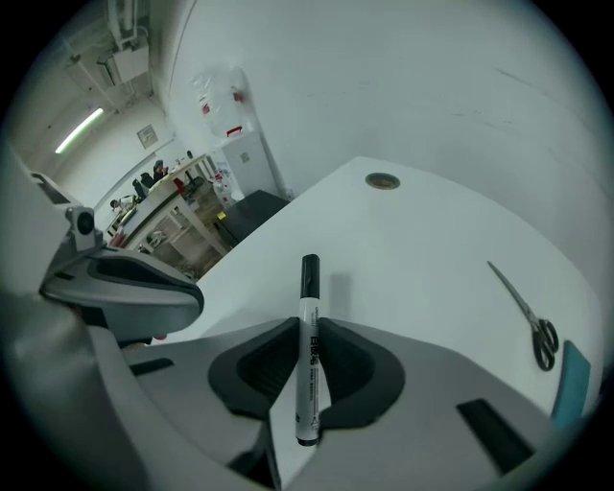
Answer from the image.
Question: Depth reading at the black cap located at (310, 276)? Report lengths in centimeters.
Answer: About 12.3 centimeters from the camera.

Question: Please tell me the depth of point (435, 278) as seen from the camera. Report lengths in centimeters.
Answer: I'd estimate 12.5 centimeters.

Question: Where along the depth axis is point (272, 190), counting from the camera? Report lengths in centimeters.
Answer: The camera is 108.5 centimeters from point (272, 190).

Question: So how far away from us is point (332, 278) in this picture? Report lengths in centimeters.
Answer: Estimated at 15.3 centimeters.

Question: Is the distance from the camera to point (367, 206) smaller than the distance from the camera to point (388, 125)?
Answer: Yes.

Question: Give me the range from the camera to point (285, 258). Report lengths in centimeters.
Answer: Approximately 18.2 centimeters.

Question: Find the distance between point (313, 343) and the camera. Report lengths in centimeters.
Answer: Somewhere near 10.0 centimeters.

